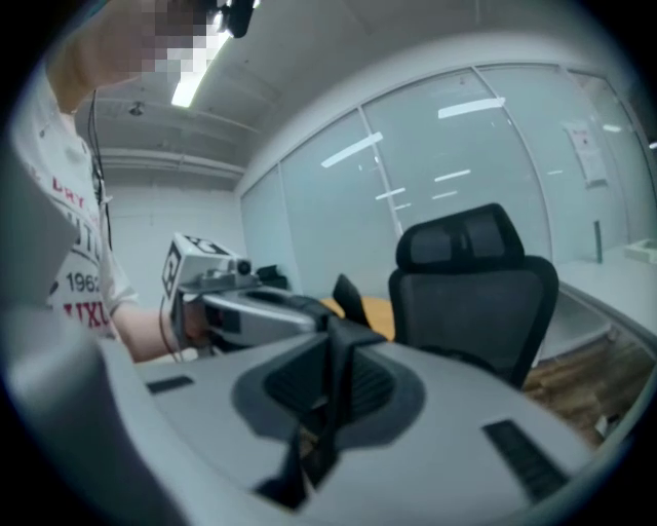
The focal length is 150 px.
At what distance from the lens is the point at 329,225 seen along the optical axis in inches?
52.17

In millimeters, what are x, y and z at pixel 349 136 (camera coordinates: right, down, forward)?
(160, -1059, 1120)

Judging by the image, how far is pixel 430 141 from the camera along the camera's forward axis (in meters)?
0.803

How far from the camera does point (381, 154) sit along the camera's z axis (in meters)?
1.012

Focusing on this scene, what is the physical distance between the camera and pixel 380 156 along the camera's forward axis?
1.015 metres

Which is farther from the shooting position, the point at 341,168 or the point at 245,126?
the point at 245,126

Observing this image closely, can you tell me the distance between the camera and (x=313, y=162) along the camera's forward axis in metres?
1.354

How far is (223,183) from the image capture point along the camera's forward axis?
7.063ft

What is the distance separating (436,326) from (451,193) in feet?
2.790

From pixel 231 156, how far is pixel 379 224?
2.852 m

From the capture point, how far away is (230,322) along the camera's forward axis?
0.105m

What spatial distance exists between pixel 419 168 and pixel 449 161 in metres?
0.209

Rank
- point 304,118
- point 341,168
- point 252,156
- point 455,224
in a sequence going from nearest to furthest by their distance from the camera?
point 455,224 < point 341,168 < point 304,118 < point 252,156

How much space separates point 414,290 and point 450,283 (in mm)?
131

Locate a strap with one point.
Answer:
(338, 374)

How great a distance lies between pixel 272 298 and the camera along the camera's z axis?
160mm

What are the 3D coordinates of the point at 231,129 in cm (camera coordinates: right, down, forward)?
(-164.4, -214.3, 184.7)

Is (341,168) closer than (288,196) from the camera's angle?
Yes
